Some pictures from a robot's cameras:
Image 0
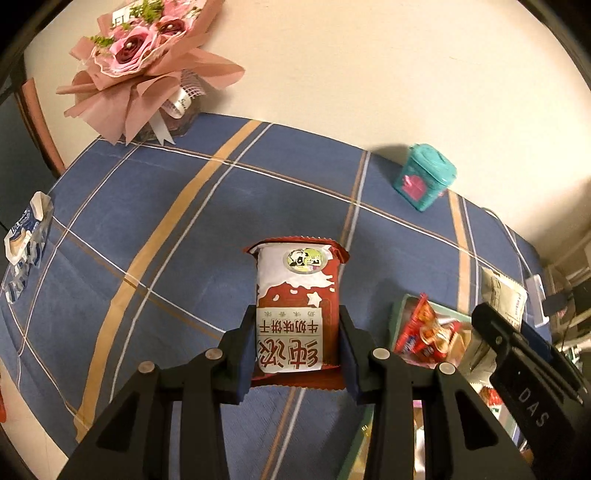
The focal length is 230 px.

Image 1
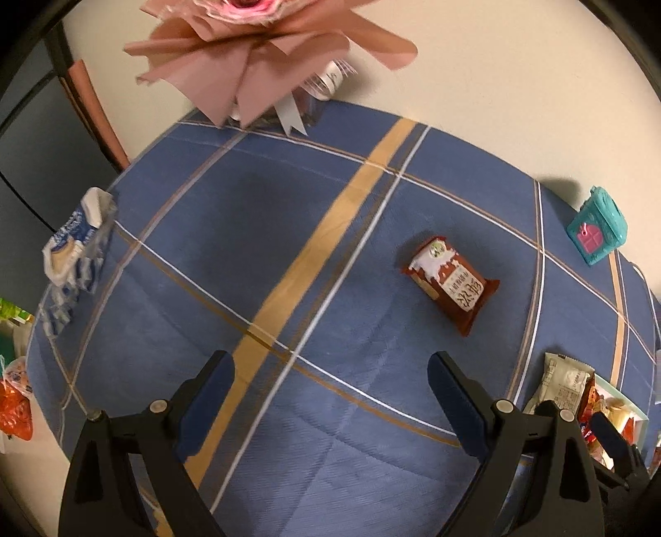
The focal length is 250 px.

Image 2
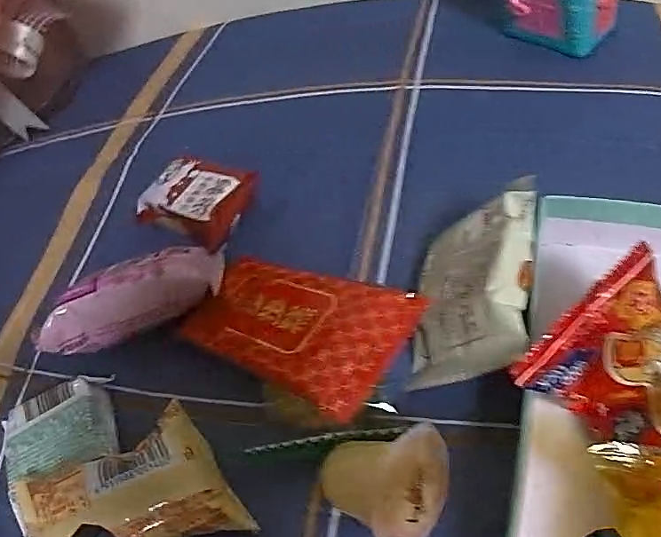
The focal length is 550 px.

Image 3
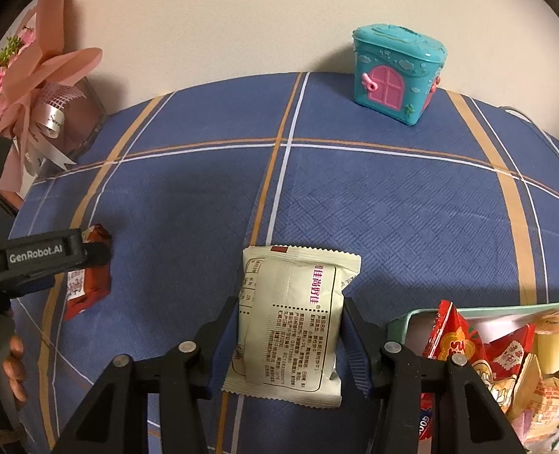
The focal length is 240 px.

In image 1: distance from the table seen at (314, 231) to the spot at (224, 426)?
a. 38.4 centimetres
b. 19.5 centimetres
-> b
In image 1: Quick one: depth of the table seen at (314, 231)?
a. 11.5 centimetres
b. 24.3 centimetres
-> b
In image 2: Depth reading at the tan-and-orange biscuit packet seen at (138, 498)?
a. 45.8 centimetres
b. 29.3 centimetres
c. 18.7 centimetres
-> c
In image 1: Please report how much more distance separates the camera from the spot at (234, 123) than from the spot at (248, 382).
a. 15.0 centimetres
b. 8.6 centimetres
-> a
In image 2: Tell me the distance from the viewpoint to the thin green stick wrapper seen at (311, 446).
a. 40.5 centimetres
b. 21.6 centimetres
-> b
